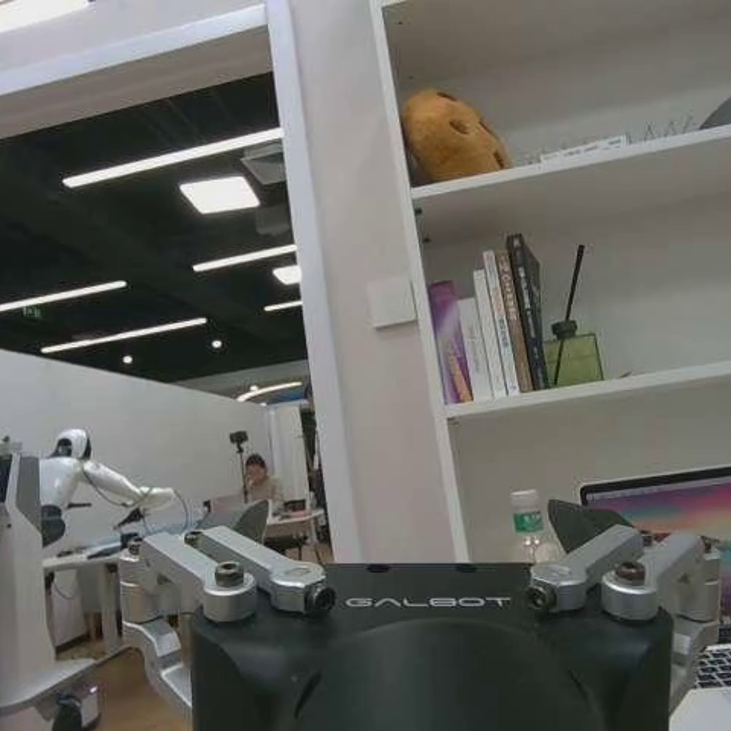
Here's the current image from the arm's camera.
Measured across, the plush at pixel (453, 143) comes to 5.4 inches.
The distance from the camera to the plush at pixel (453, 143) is 36.8 inches.
